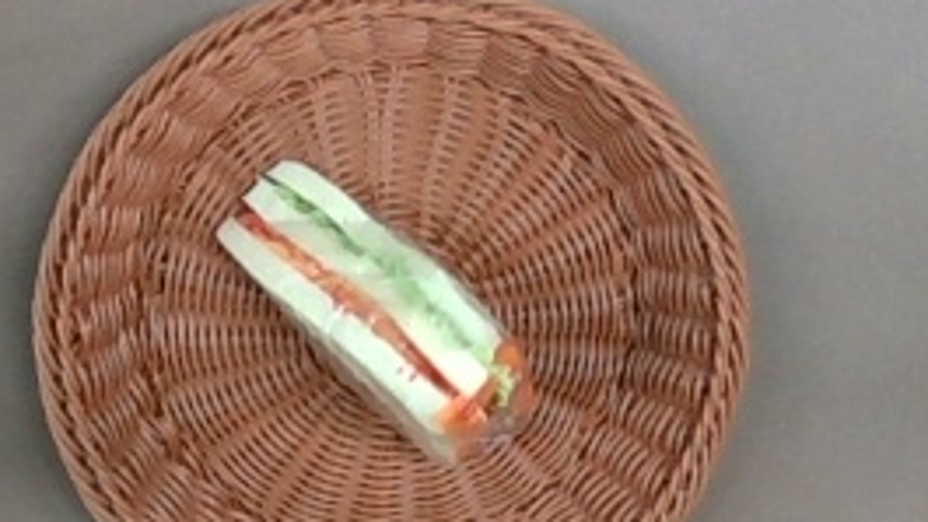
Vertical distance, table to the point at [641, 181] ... 0.033 metres
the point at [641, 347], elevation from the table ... 0.022 metres
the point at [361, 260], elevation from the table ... 0.076 metres
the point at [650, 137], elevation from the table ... 0.051 metres
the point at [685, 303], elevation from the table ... 0.039 metres
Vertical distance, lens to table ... 0.593 metres
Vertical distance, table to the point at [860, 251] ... 0.000 metres
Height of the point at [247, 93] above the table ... 0.023 metres
